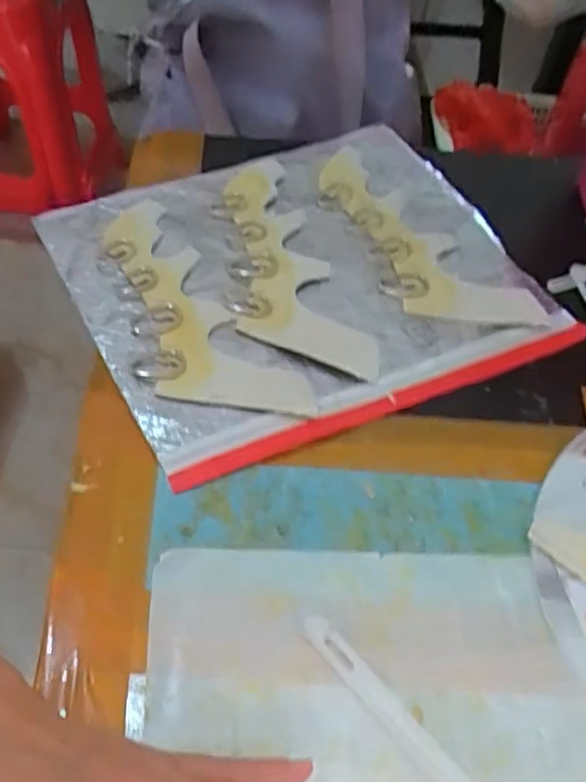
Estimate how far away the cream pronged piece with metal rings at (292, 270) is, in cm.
46.6
